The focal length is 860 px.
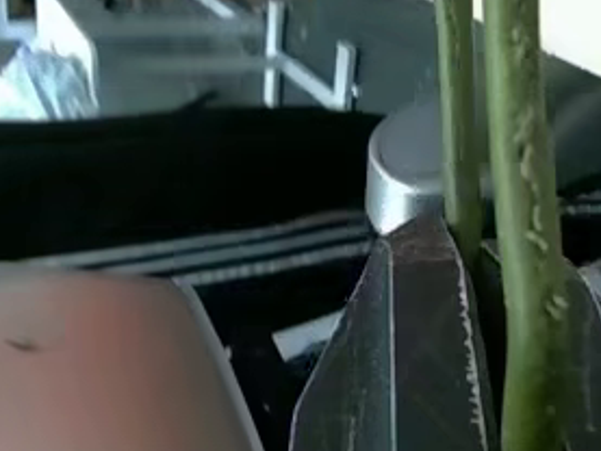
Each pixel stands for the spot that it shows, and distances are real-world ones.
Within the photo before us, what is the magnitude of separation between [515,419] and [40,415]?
232mm

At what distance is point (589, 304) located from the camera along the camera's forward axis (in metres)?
0.07

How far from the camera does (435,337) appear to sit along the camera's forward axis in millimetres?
67

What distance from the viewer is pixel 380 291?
0.240 ft

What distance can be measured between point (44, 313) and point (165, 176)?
556 mm

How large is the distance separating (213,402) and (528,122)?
23.7 centimetres

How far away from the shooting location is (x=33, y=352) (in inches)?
11.15

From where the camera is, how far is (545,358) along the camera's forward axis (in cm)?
6.2

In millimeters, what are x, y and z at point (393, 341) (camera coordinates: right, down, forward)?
(7, 9, 67)

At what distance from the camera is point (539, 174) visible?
0.06m

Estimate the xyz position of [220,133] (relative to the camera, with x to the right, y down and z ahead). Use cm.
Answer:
(-7.8, -9.2, 86.3)

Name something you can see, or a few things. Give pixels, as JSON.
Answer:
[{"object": "hanger wire", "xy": [515, 111]}]

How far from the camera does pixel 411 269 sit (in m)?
0.07

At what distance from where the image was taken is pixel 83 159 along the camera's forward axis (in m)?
0.83
